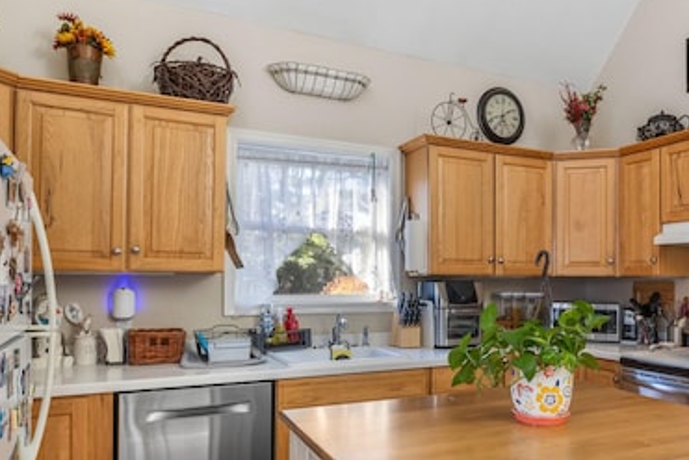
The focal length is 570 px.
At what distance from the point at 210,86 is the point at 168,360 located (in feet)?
4.46

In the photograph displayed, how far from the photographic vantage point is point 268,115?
136 inches

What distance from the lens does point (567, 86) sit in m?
4.20

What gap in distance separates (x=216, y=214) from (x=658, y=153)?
2.54 metres

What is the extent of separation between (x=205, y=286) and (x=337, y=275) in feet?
2.57

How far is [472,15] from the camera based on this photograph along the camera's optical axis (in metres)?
3.75

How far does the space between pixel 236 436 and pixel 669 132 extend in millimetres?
3032

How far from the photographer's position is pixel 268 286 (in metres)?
3.39

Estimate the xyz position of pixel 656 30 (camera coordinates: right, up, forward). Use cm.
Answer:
(212, 135, 375)

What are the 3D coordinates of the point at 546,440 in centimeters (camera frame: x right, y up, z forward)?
(50, -52, 131)

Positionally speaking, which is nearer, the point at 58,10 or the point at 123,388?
the point at 123,388

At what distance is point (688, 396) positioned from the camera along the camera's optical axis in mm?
2575

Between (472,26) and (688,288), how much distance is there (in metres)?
2.19

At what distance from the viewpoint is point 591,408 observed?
5.42 feet

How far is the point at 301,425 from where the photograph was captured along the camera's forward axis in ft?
4.85

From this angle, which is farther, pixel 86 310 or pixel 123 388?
pixel 86 310

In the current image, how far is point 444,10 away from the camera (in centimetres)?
368

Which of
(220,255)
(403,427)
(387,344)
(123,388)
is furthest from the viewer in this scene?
(387,344)

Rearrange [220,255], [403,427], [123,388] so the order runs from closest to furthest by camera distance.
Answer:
[403,427] → [123,388] → [220,255]

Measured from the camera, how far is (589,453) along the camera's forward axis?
1.21m

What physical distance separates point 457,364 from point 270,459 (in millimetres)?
1469

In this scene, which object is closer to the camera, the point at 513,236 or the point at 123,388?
the point at 123,388

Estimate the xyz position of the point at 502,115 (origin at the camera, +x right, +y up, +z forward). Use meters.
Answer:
(1.12, 0.79, 3.98)
